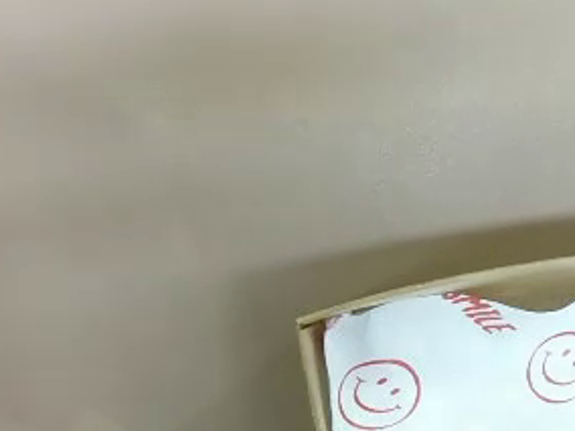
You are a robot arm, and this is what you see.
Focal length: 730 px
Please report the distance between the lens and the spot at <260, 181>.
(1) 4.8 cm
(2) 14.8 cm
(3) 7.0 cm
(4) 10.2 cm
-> 2
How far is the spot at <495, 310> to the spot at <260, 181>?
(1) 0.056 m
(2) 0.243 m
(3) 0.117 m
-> 1
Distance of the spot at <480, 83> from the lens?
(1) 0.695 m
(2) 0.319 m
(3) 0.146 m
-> 3
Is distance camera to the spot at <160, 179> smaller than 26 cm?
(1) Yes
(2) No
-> 1
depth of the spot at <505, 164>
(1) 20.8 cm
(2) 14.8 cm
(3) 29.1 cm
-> 2
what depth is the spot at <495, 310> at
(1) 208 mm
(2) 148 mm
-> 2
